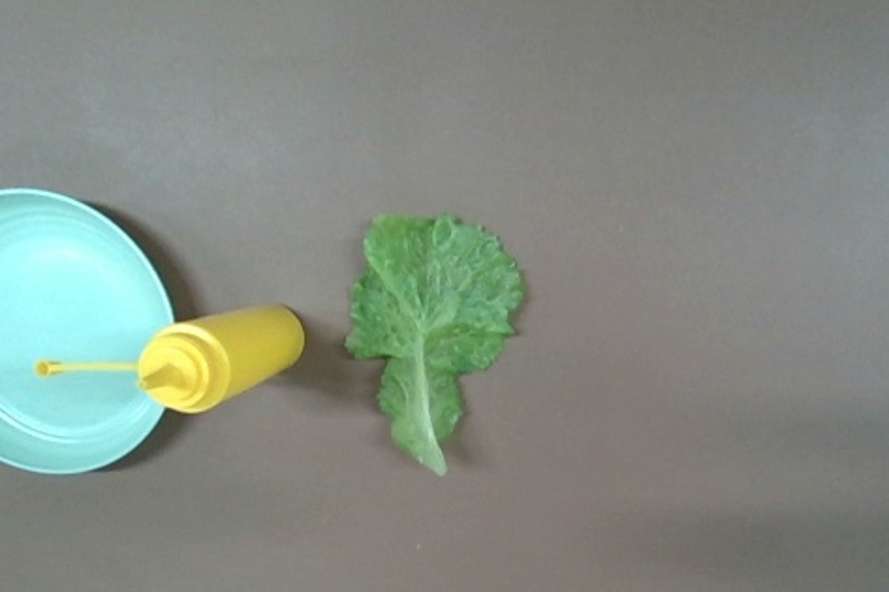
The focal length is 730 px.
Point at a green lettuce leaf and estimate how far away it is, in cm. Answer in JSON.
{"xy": [436, 296], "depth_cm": 48.7}
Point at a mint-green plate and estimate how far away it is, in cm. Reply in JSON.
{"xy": [23, 277], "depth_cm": 51.3}
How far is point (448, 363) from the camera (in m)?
0.50
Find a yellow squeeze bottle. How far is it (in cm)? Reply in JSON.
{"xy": [198, 361], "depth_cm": 37.1}
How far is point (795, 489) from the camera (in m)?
0.51
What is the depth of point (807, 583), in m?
0.53
